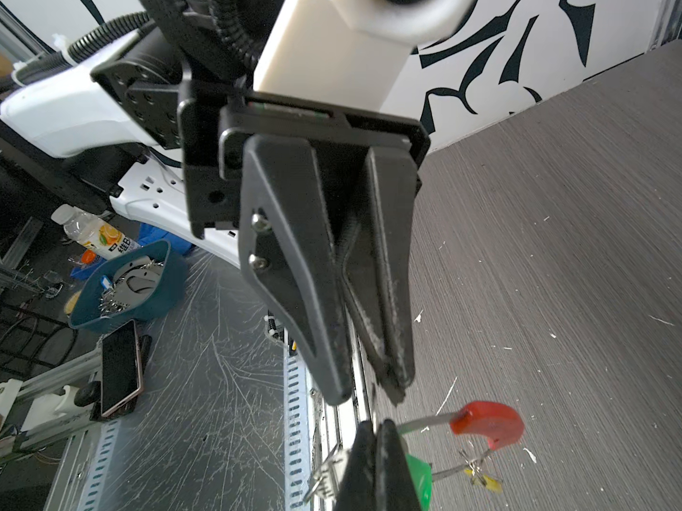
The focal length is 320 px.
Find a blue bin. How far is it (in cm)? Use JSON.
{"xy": [88, 318], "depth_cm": 70.2}
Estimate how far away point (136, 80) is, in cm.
19.8
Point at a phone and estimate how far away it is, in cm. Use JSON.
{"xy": [123, 371], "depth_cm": 59.9}
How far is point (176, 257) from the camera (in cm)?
69.9
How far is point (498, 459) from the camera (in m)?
0.359
